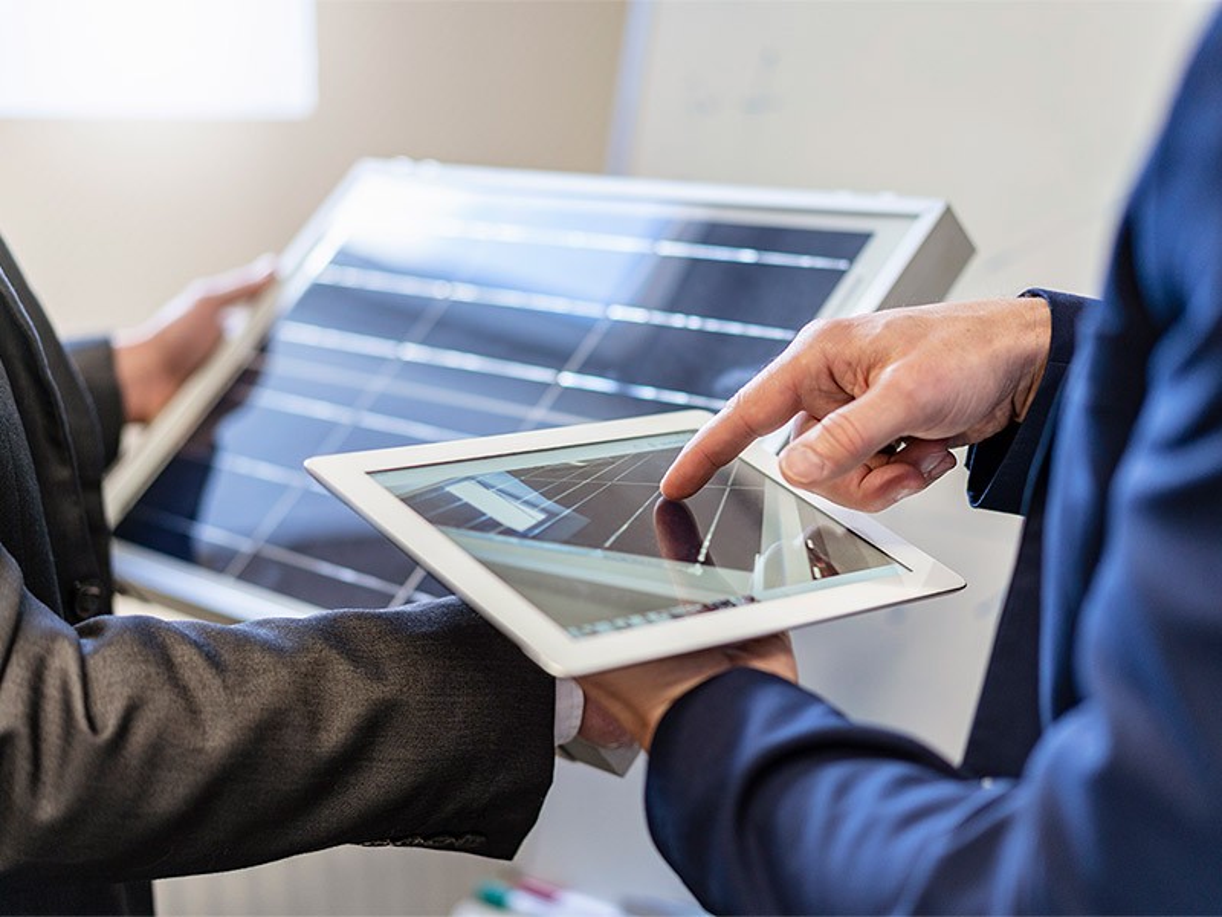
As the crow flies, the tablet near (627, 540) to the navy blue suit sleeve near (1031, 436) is 20.4 centimeters.
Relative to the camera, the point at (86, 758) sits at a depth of 74.4 centimeters.
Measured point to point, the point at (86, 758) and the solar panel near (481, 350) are 42.5 centimeters apart.
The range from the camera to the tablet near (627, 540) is 77.8 centimeters.
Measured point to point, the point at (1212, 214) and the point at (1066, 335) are 25.2 centimeters apart.
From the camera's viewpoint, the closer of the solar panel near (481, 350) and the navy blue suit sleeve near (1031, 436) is the navy blue suit sleeve.
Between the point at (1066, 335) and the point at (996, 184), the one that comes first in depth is the point at (1066, 335).
